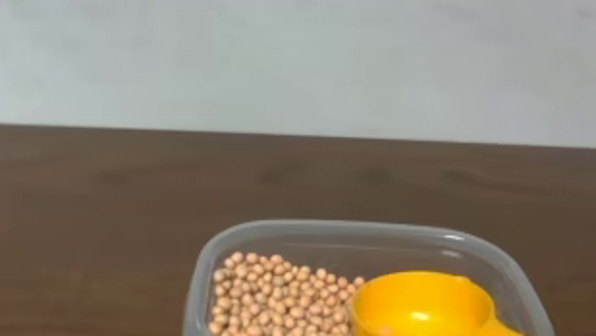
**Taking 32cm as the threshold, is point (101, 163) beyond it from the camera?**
Yes.

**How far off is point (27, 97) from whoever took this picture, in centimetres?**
Close to 59.8cm.

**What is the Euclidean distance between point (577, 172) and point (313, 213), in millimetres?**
It comes to 266mm.

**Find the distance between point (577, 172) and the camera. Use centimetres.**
The camera is 58.8cm from point (577, 172).

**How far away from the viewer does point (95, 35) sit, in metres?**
Its depth is about 0.577m.

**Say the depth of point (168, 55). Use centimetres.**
Approximately 58.7cm.

